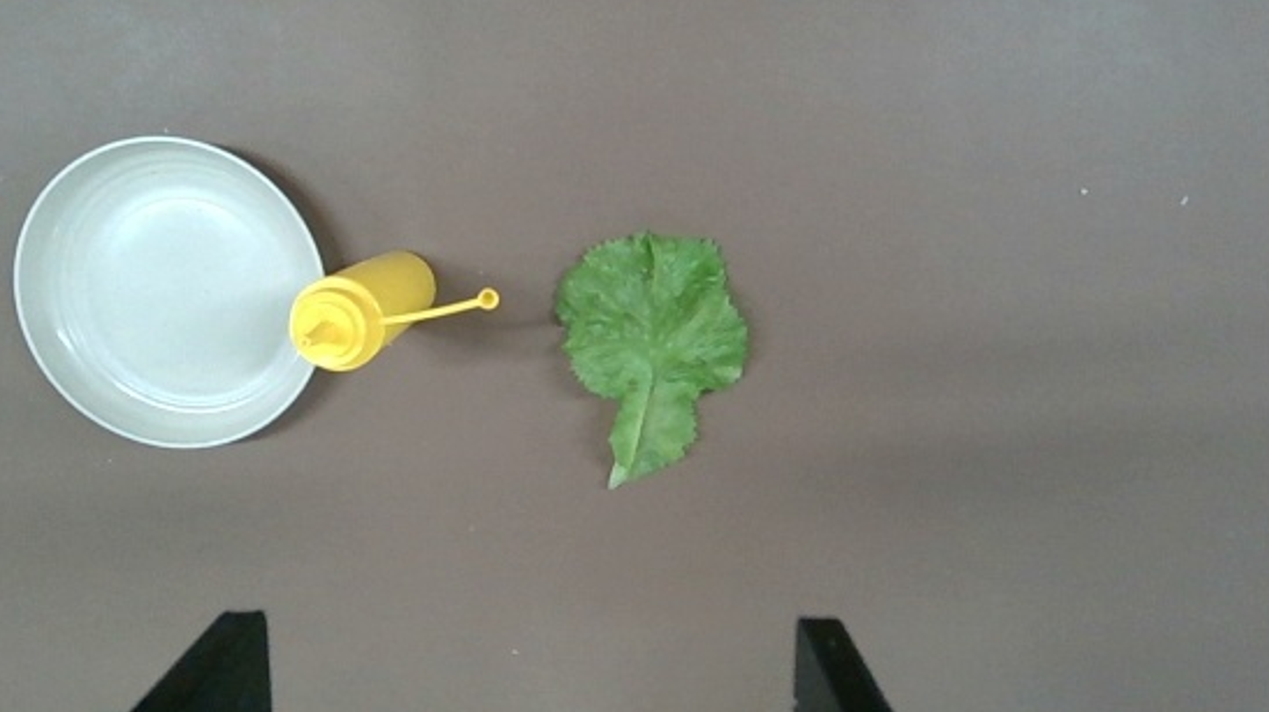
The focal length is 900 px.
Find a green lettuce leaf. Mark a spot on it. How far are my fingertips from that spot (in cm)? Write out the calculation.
Where the fingertips would meet: pixel (540, 639), depth ≈ 16.4 cm
Green lettuce leaf: pixel (657, 332), depth ≈ 57.1 cm
Forward = object depth − fingertip depth = 57.1 − 16.4 = 40.7 cm
Right of the fingertips ≈ 4.8 cm
Down from the fingertips ≈ -4.7 cm
Total distance = √(forward² + right² + down²) = √(40.7² + 4.8² + (-4.7)²) = 41.3 cm
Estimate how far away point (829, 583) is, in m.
0.616
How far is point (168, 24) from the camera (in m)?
0.555
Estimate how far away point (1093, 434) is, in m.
0.595
